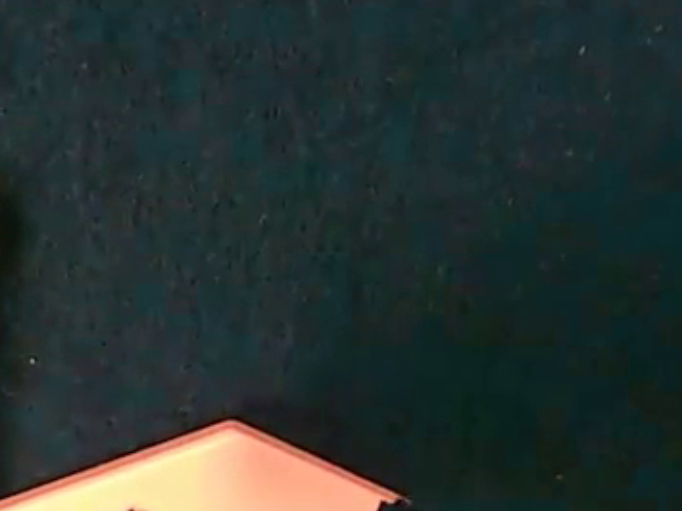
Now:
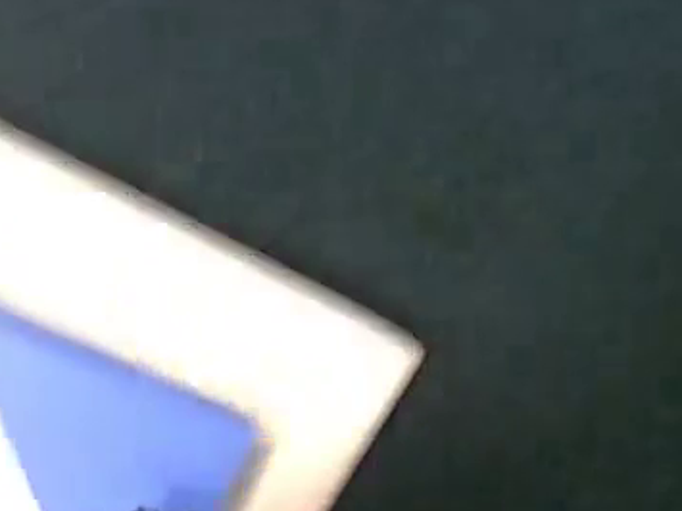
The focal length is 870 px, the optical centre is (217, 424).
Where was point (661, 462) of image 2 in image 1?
[272, 208]
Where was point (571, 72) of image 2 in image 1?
out of view
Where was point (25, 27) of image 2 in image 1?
out of view
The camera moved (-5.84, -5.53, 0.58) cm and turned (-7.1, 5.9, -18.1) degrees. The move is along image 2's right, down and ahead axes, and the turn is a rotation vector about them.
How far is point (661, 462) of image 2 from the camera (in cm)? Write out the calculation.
In image 1: (272, 208)
Lens distortion: small
Without the rotation = (272, 208) rotated by (7.1, -5.9, 18.1) degrees = (268, 107)
Shift in x = 268 - 661 = -393 px
Pixels from centre = 268 - 217 = 51 px
Depth = (focal length * move right - pixels from centre * move ahead) / shift = (870 * (-5.84) - 51 * 0.58) / (-393) = (-5080.8 - 29.58) / (-393) = -5110.38 / (-393) = 13.0 cm
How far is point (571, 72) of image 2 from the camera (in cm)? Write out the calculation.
In image 1: out of view, so can't triangulate
Estimated depth ≈ 11.2 cm
